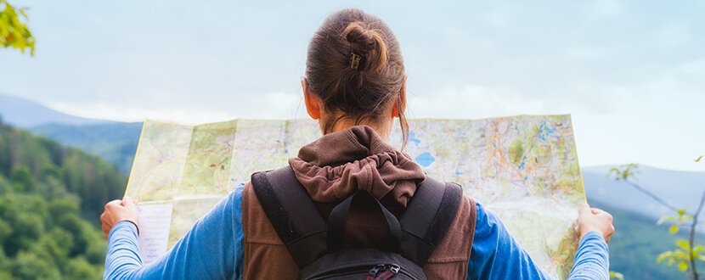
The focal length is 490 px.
width across the black backpack strap @ (291, 214): 3.0 in
